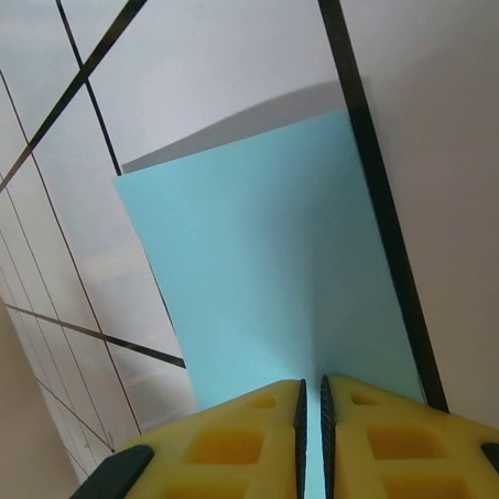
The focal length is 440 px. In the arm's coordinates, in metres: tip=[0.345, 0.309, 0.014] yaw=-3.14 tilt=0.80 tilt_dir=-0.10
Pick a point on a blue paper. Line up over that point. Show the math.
Blue paper: at (257, 229)
Going straight down, the gripper lands at: (324, 394)
Error right in the picture ≈ -0.019 m
Error up in the picture ≈ 0.034 m
Picture right, in the arm's axes = (cos(yaw), sin(yaw)) = (cos(-3.14), sin(-3.14)) = (-1.000, -0.002)
Picture up, in the arm's axes = (-sin(yaw), cos(yaw)) = (0.002, -1.000)
Move = error right × picture right + error up × picture up = -0.019 × (-1.000, -0.002) + 0.034 × (0.002, -1.000) = (0.019, -0.034) m
Goal = tip + move = (0.345, 0.309) + (0.019, -0.034) = (0.364, 0.275) m
Distance to move = √(0.019² + (-0.034)²) = 0.039 m
Already lined up (within 0.02 m)? 0.039 ≥ 0.02, so no
